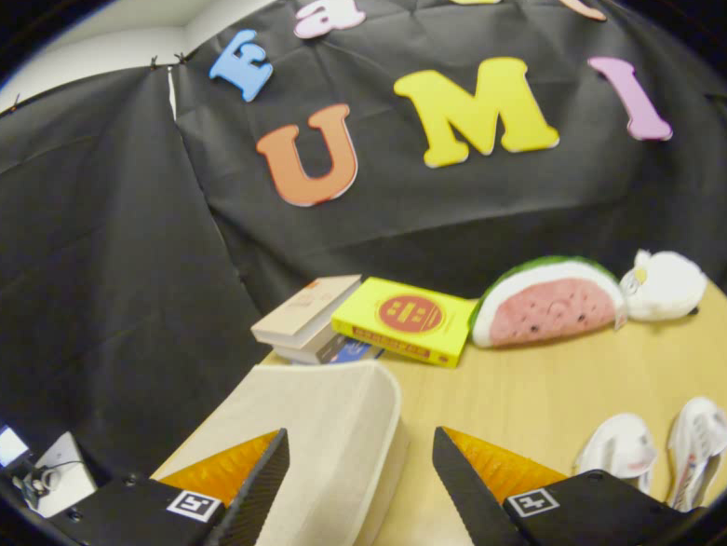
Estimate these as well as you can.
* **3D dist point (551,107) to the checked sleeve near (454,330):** Not found
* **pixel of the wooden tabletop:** (527,386)
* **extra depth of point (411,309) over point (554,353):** 15.9 cm
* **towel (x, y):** Not in this picture
